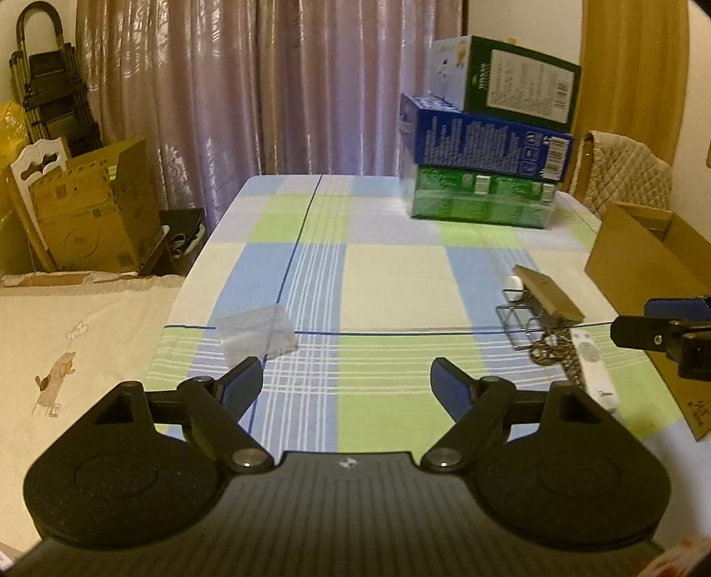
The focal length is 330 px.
- In three-dimensional space, how far apart are the tan flat block located at (548, 290) and the checked tablecloth located at (392, 270) (inches)?
- That's roughly 8.1 inches.
- Find the distance between the point at (469, 235) and the camera. [inches]
- Roughly 20.1 inches.
- Which is further into the scene, the white remote located at (597, 370) or the checked tablecloth located at (392, 270)?
- The checked tablecloth lies farther out.
- Which object, the padded chair located at (623, 173) or the tan flat block located at (548, 290), has more distance to the camera?
- The padded chair, by depth.
- Roughly how far is the white remote located at (597, 370) from the padded chair located at (623, 173) in the actual scene (inches)?
- Just about 26.7 inches.
- closer to camera: the point at (267, 422) or the point at (234, 126)?
- It looks like the point at (267, 422) is nearer.
- How distant is the point at (252, 551) from the point at (267, 422) (inches)?
- Looks like 9.4 inches.
